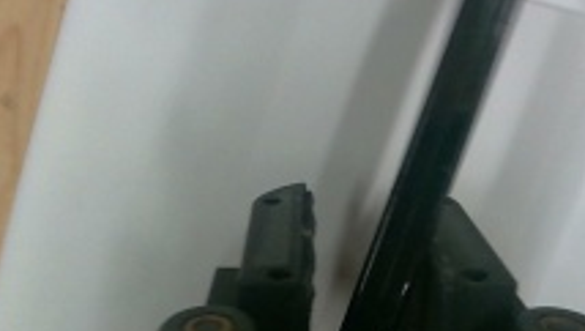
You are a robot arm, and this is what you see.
what depth is the surface at (220, 195) at
Use mm.
Answer: ~126 mm
Which is more close to camera, the surface at (9, 239) or the surface at (498, 302)?
Answer: the surface at (498, 302)
Depth estimate for the surface at (515, 39), please. Use mm.
Answer: ~113 mm
what is distance of the surface at (165, 121) to the camera
Use mm.
Answer: ~130 mm
What's the range from the camera to the surface at (400, 285) (mm)?
Answer: ~83 mm
